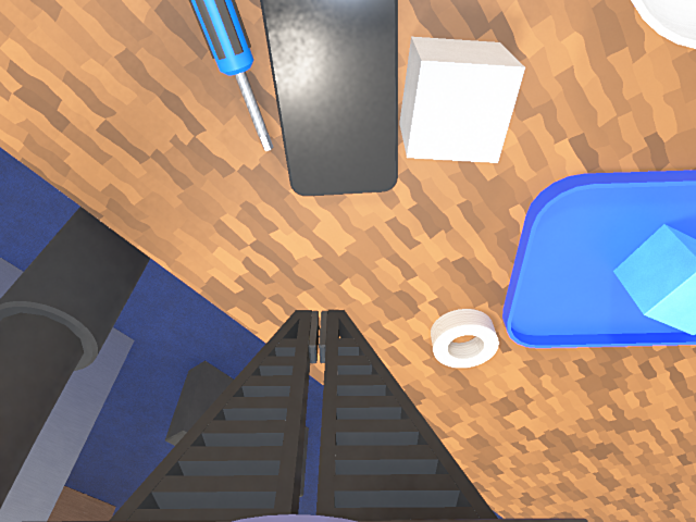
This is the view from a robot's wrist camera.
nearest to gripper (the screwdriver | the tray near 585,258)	the screwdriver
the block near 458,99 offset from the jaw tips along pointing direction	13 cm
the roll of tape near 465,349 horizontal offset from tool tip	12 cm right
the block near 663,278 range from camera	32 cm
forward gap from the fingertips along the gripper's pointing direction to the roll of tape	18 cm
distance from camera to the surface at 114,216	34 cm
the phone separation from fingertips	17 cm
